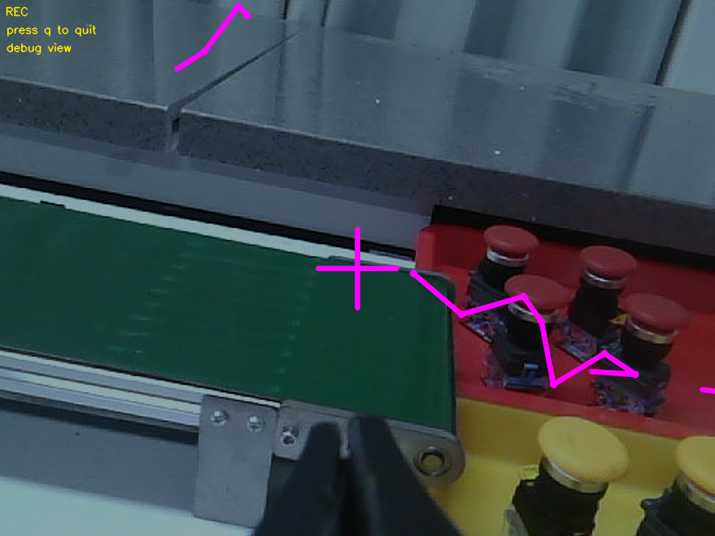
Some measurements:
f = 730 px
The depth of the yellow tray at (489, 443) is 0.399 metres.
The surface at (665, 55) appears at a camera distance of 1.159 metres.
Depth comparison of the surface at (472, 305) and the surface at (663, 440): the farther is the surface at (472, 305).
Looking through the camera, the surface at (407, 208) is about 0.603 metres away.
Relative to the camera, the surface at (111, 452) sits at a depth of 0.360 metres.
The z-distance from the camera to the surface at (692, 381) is 0.509 metres.
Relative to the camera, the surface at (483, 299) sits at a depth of 0.509 metres.
